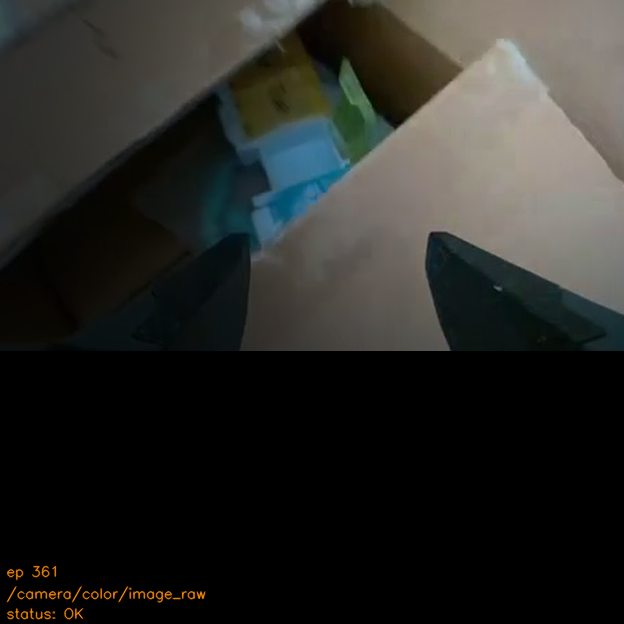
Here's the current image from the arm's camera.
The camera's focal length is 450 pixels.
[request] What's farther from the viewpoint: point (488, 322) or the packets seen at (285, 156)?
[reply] packets seen at (285, 156)
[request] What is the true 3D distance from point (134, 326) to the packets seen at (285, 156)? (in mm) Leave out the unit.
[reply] 161
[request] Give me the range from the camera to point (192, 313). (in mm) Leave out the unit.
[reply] 66
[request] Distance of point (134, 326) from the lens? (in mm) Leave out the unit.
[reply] 61
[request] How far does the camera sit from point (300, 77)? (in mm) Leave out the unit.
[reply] 225
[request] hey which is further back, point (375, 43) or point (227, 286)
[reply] point (375, 43)
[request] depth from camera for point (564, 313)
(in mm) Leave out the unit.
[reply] 67
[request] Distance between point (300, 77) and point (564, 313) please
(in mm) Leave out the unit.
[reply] 178
